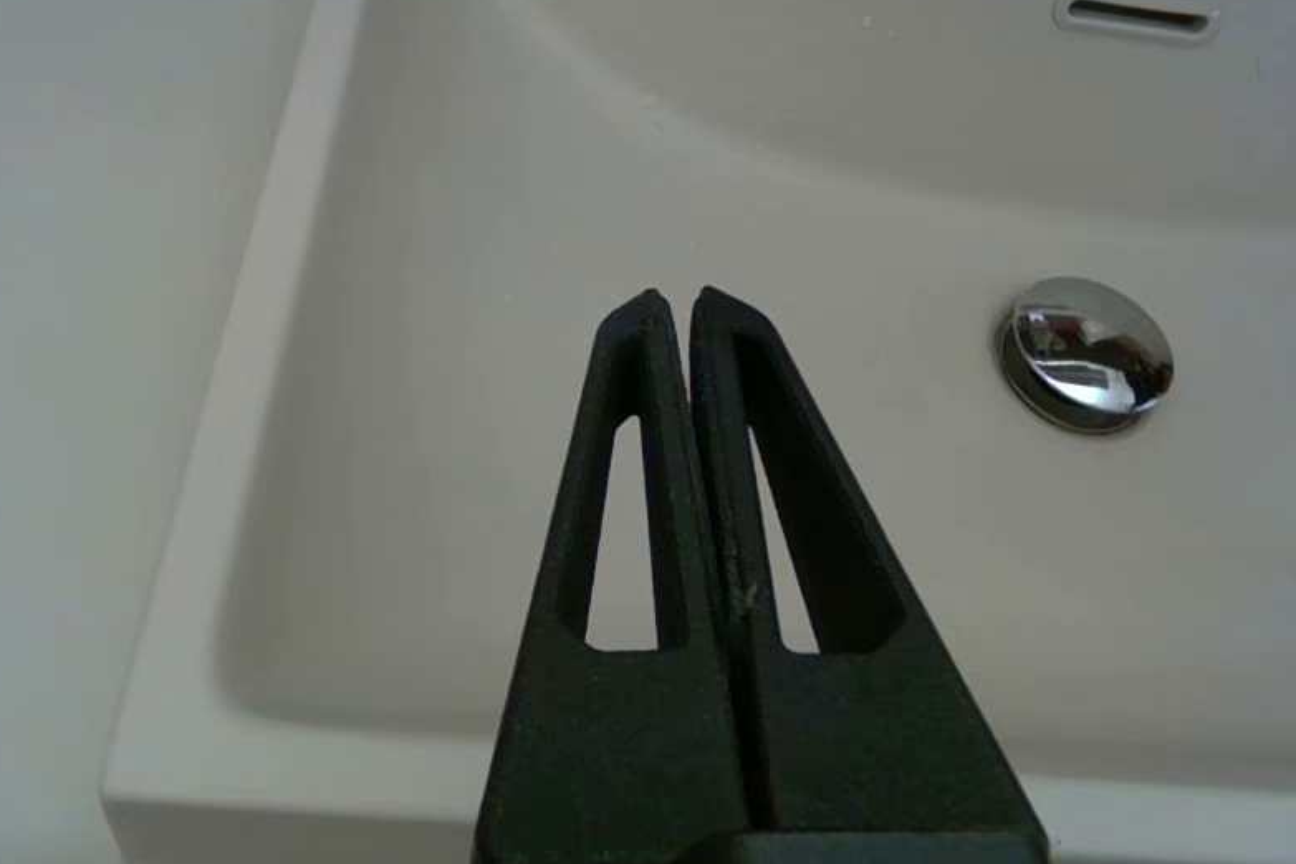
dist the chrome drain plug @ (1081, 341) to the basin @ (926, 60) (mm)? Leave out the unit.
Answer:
134
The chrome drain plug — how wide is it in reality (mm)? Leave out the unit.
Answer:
69
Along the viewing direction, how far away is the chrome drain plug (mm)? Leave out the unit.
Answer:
440
